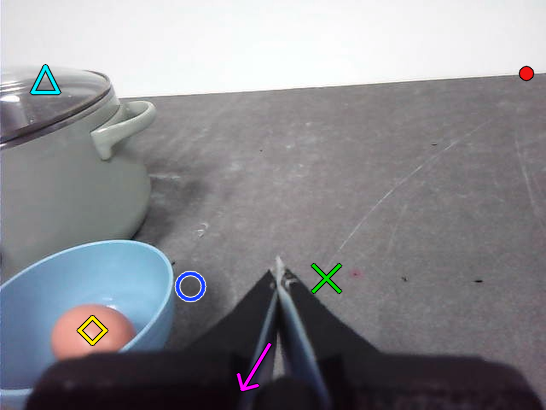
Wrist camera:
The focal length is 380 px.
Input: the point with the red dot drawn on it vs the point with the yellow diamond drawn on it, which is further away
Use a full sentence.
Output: Between the point with the red dot drawn on it and the point with the yellow diamond drawn on it, the greater distance from the camera belongs to the point with the red dot drawn on it.
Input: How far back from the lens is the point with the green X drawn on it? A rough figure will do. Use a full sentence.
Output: In camera coordinates, the point with the green X drawn on it has a depth of 31 cm.
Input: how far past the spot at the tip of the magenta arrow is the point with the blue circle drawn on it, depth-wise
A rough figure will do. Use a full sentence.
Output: From the viewpoint, the point with the blue circle drawn on it is farther than the spot at the tip of the magenta arrow by approximately 25 cm.
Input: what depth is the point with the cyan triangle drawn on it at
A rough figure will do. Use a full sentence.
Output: From the lens, the point with the cyan triangle drawn on it is about 40 cm away.
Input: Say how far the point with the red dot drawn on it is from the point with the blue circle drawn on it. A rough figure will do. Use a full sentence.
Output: The segment joining the point with the red dot drawn on it and the point with the blue circle drawn on it has a length of 69 cm.
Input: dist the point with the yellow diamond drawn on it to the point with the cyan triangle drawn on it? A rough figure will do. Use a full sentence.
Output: distance from the point with the yellow diamond drawn on it to the point with the cyan triangle drawn on it is roughly 30 cm
